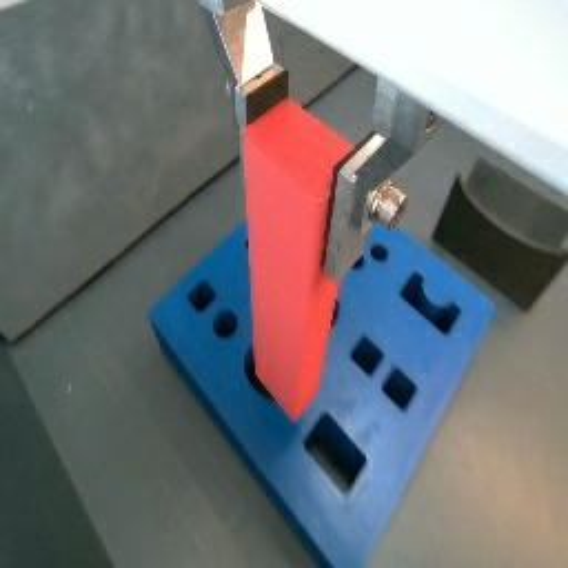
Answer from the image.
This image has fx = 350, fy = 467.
sensor-to-spot at pixel (471, 440) distance	12.3 in
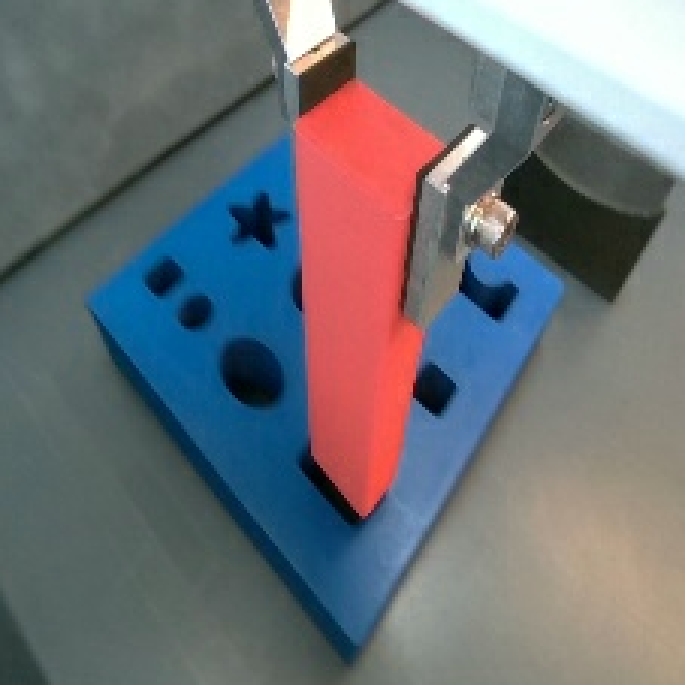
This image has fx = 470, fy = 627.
sensor-to-spot at pixel (589, 369) distance	13.9 in
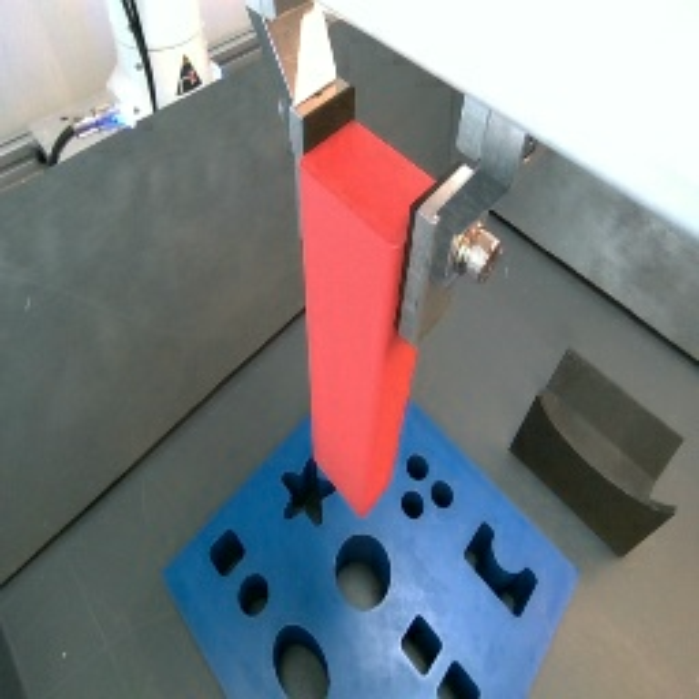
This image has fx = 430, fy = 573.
sensor-to-spot at pixel (582, 255) distance	21.4 in
